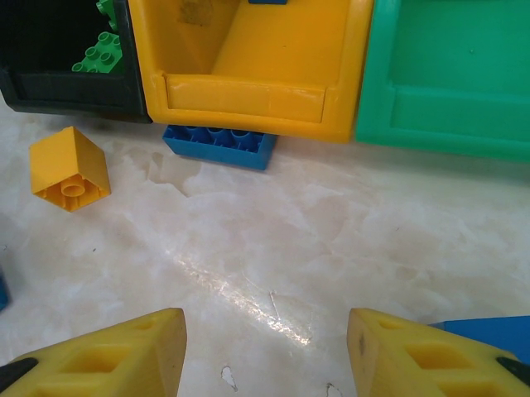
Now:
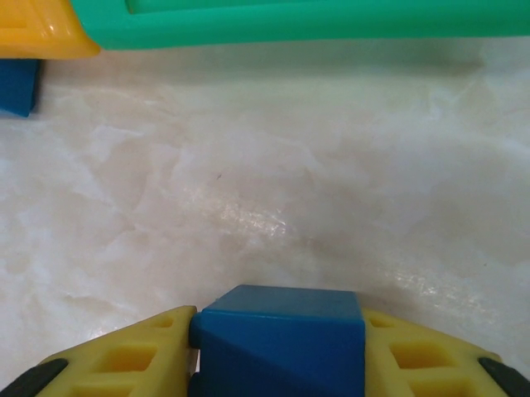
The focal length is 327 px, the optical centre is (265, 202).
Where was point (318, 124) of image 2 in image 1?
[469, 207]
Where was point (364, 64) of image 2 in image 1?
[500, 177]
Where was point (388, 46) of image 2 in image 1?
[516, 169]
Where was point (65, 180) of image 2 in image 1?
[280, 214]
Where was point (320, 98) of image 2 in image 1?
[470, 192]
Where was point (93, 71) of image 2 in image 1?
[311, 151]
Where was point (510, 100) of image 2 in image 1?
out of view
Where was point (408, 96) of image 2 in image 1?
out of view
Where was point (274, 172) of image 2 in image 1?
[438, 232]
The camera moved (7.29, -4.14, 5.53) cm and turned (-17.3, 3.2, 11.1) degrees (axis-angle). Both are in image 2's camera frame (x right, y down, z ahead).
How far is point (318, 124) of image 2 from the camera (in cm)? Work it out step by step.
Match in image 1: (469, 207)
Lens distortion: small
Corrected for the turn = (469, 207) rotated by (17.3, -3.2, -11.1) degrees = (443, 68)
Parallax in x = 443 - 318 = 125 px
Pixels from centre = 443 - 265 = 178 px
Depth = (focal length * move right - pixels from centre * move ahead) / parallax = (327 * 7.29 - 178 * 5.53) / 125 = (2383.83 - 984.34) / 125 = 1399.49 / 125 = 11.2 cm
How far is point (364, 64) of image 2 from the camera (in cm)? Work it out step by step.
Match in image 1: (500, 177)
Lens distortion: small
Corrected for the turn = (500, 177) rotated by (17.3, -3.2, -11.1) degrees = (474, 28)
Parallax in x = 474 - 364 = 110 px
Pixels from centre = 474 - 265 = 209 px
Depth = (focal length * move right - pixels from centre * move ahead) / parallax = (327 * 7.29 - 209 * 5.53) / 110 = (2383.83 - 1155.77) / 110 = 1228.06 / 110 = 11.2 cm
